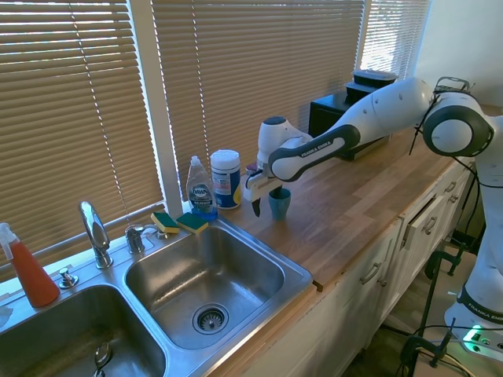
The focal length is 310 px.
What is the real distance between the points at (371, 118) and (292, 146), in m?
0.213
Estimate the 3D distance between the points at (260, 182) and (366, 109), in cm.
38.9
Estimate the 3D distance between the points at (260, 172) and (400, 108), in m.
0.438
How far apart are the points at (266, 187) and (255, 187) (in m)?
0.058
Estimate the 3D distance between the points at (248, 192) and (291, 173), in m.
0.197
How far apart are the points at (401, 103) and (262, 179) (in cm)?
45.0
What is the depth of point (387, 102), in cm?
70.7
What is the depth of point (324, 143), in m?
0.771
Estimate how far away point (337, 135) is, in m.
0.753
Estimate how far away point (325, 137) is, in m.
0.767
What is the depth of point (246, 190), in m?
0.994
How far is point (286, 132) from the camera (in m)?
0.905
